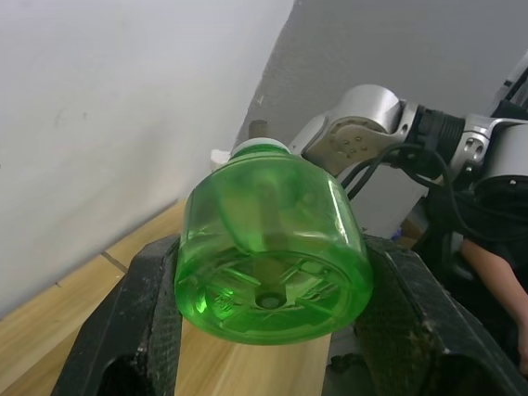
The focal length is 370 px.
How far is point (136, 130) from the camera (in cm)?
39.0
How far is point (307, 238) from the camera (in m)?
0.073
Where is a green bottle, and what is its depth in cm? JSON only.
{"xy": [274, 271], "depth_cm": 7.7}
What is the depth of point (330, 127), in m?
0.323
